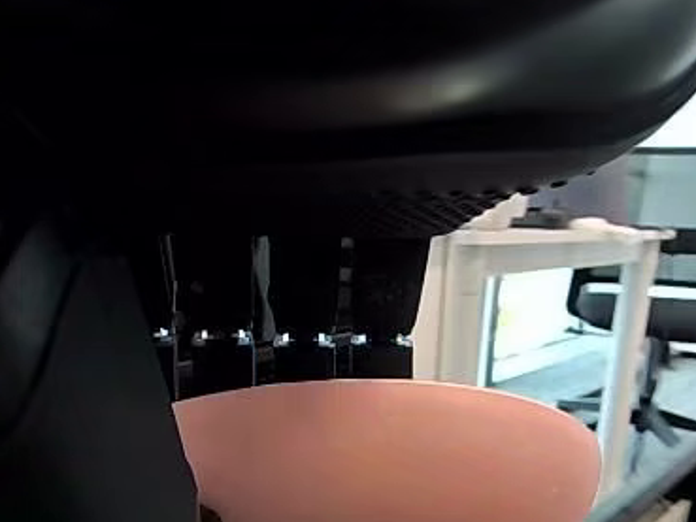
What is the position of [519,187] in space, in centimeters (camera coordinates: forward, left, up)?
(6.9, -2.0, 0.8)

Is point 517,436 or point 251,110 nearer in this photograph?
point 251,110

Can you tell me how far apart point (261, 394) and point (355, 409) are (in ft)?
0.06

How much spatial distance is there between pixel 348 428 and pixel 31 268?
0.208 feet

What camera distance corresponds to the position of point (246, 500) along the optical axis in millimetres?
96

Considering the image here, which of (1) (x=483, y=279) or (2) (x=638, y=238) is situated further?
(2) (x=638, y=238)

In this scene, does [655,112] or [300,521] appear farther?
[300,521]

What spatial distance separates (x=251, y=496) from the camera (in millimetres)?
96

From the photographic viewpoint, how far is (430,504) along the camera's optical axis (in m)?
0.10

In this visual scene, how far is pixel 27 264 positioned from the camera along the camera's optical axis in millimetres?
48

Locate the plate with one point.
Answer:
(387,475)

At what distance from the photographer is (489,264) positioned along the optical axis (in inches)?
34.73

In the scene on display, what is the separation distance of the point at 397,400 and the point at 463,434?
0.59 inches

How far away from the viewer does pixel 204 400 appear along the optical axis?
98mm

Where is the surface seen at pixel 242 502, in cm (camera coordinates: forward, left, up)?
(9.6, 1.9, -4.3)

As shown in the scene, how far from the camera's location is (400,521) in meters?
0.10

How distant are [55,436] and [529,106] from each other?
0.06m

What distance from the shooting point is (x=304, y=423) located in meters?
0.10
